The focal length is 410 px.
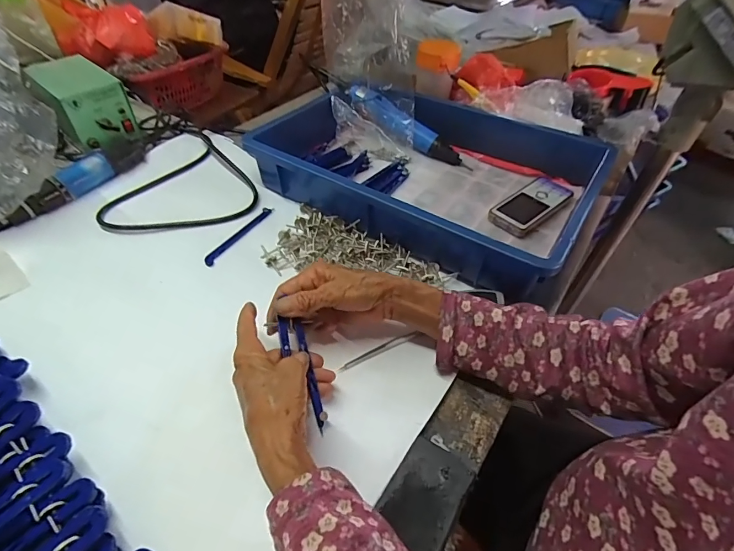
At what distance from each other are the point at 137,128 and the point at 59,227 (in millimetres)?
244

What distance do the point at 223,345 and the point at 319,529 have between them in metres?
0.224

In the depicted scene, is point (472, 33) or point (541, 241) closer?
point (541, 241)

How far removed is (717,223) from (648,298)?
890mm

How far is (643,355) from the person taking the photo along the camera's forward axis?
0.309m

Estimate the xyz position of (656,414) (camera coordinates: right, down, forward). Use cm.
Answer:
(22.0, 10.6, 31.7)

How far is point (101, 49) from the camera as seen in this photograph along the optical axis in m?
0.849

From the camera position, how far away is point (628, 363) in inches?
12.47

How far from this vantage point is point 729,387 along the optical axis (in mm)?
207

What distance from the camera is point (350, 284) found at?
368 millimetres

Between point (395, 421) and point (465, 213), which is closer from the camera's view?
point (395, 421)

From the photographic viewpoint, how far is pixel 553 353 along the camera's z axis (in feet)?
1.144

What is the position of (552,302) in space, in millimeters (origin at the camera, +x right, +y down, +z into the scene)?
(207, 30, 461)

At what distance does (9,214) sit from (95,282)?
16.8 centimetres

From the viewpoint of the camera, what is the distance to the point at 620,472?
0.881 ft

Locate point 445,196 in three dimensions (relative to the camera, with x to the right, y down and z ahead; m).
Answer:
(0.112, -0.114, 0.591)

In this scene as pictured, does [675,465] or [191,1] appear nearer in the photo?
[675,465]

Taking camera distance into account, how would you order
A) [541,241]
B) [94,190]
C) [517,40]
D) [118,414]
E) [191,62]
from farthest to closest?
[191,62], [517,40], [94,190], [541,241], [118,414]

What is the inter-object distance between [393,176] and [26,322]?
48.7 cm

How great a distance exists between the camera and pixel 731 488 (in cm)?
20.5

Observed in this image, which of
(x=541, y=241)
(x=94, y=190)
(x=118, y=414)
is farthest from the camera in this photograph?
(x=94, y=190)

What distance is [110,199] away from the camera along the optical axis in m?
0.579

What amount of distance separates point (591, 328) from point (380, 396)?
19.2 centimetres
